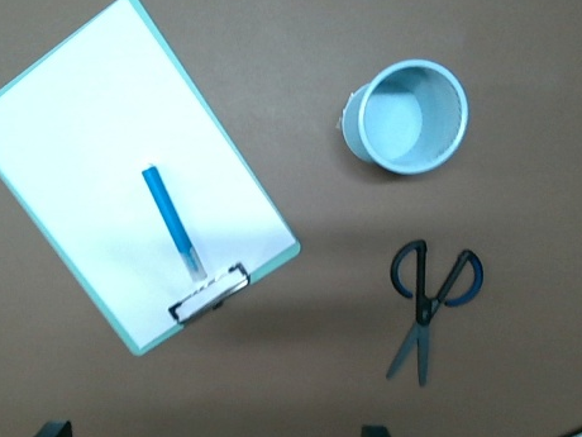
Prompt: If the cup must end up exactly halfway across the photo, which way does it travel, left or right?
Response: Left

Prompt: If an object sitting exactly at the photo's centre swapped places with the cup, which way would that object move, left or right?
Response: Right

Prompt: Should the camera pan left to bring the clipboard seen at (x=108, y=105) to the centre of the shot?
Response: Yes

